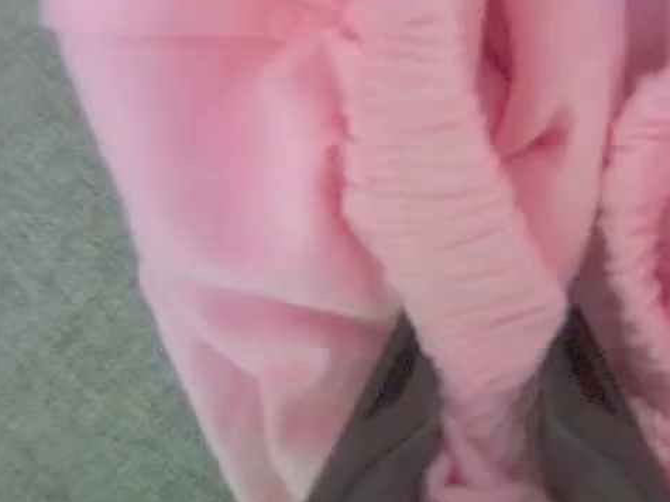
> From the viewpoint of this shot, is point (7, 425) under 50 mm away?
No.
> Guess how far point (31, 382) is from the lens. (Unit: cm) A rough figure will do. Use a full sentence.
The distance between the lens and point (31, 382) is 11 cm.
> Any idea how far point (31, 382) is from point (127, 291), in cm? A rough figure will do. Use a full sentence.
The actual distance between point (31, 382) and point (127, 291) is close to 2 cm.
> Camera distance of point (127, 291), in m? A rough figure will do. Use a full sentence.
The camera sees point (127, 291) at a depth of 0.10 m.
